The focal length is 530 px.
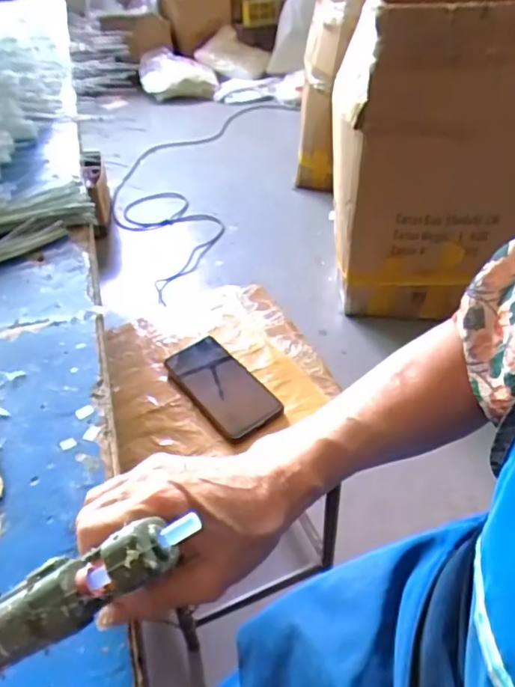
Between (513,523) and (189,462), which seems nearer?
(513,523)

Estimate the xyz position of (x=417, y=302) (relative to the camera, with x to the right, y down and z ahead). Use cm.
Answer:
(42.1, -10.8, 140.9)

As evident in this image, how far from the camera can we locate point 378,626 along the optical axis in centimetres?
35.1

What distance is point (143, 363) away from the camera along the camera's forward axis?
0.745 m

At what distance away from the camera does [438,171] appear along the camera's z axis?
3.717 ft

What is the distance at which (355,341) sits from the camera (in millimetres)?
1448

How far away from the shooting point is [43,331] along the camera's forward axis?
0.464m

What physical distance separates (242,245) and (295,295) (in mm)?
300

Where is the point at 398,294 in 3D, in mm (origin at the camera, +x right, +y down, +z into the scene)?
(367, -127, 1390)

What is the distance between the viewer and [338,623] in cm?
36.4

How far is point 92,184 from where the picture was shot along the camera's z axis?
1892 mm

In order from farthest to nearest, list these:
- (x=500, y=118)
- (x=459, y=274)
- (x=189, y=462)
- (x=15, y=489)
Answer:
(x=459, y=274)
(x=500, y=118)
(x=15, y=489)
(x=189, y=462)

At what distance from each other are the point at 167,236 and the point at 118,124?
3.668 ft

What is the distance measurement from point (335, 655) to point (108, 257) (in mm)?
1693

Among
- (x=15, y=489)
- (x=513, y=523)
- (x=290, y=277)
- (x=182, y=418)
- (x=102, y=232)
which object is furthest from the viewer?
(x=102, y=232)

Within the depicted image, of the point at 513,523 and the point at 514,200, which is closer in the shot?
the point at 513,523

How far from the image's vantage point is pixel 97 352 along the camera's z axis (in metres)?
0.448

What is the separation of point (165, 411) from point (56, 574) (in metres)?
0.452

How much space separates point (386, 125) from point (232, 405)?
2.475ft

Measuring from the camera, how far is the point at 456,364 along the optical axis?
354 millimetres

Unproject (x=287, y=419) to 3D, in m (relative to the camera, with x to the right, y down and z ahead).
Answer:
(0.037, 0.093, 0.651)

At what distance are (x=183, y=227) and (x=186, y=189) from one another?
317 mm

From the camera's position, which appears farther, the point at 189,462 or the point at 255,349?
the point at 255,349
